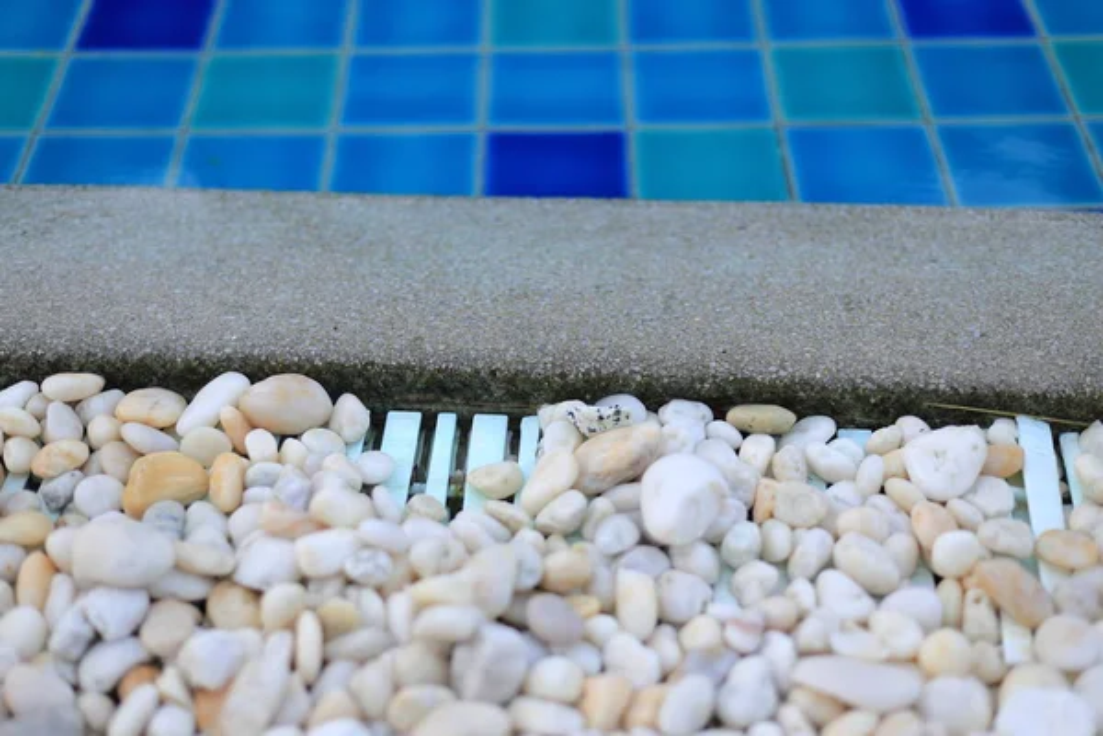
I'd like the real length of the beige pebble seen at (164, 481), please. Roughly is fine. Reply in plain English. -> Best guess, 4 cm.
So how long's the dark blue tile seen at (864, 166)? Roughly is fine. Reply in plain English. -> 10 cm, roughly.
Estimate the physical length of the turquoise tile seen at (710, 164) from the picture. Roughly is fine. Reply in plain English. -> 10 cm, roughly.
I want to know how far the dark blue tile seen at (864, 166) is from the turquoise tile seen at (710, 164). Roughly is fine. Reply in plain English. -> I'd say 10 cm.
